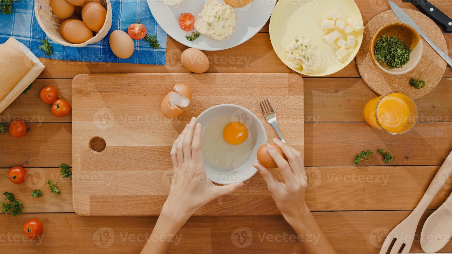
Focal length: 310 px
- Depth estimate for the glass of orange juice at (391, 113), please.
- Approximately 24.4 in.
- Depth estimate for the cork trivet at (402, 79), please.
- Approximately 25.0 in.
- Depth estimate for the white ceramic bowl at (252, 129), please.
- Approximately 22.9 in.
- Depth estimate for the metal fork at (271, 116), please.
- Approximately 23.5 in.
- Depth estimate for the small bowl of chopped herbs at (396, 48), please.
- Approximately 24.3 in.
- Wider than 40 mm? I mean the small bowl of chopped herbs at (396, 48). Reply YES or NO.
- YES
